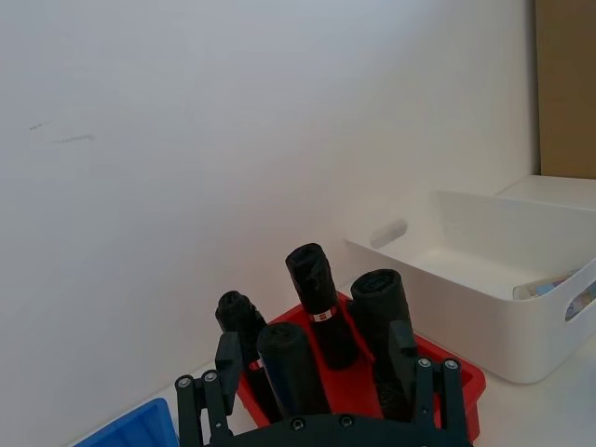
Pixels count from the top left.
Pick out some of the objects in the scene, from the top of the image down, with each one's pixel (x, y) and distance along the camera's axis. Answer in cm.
- brown cardboard box: [565, 29]; 68.4 cm
- white plastic storage box: [461, 256]; 59.2 cm
- black plastic bag roll: [308, 266]; 39.2 cm
- black plastic bag roll: [378, 296]; 30.5 cm
- black plastic bag roll: [235, 311]; 35.4 cm
- black plastic bag roll: [290, 364]; 27.6 cm
- red plastic bin: [351, 389]; 42.4 cm

